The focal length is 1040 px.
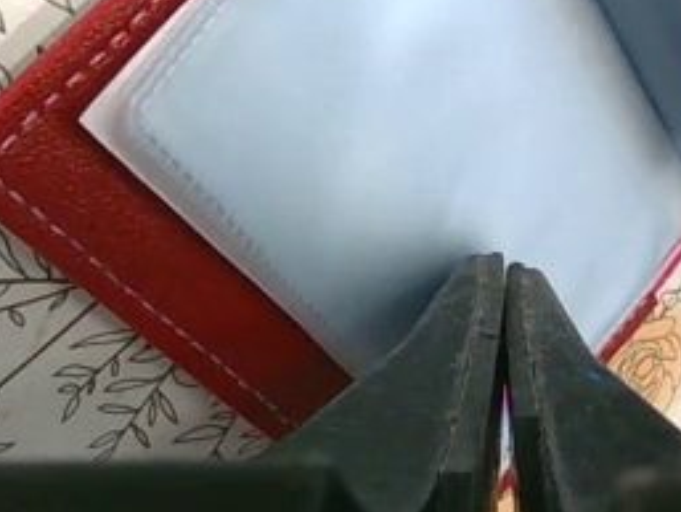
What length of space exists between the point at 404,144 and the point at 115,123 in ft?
0.124

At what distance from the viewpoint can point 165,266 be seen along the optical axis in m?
0.124

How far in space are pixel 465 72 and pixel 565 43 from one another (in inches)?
0.72

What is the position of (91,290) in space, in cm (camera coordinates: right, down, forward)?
(-2.7, 0.4, 12.2)

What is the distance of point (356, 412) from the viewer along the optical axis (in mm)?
92

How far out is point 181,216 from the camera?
12.0cm

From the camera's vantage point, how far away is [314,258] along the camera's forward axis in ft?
0.430

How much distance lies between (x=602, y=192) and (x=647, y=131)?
12 millimetres

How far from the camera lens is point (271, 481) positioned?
0.035 metres

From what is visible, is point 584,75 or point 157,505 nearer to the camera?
point 157,505

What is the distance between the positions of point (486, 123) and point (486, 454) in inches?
2.68

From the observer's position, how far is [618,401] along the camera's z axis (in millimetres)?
92

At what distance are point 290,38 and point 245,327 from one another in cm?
3.6

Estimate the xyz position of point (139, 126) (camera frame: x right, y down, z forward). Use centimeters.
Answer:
(-2.1, -1.4, 11.4)

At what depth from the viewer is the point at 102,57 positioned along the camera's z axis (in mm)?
111

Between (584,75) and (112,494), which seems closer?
(112,494)

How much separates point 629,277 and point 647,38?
4.1 cm

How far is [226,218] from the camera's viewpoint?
12.3cm

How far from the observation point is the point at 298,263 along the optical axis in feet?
0.427

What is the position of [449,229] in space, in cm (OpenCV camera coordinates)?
(1.5, -0.4, 14.3)
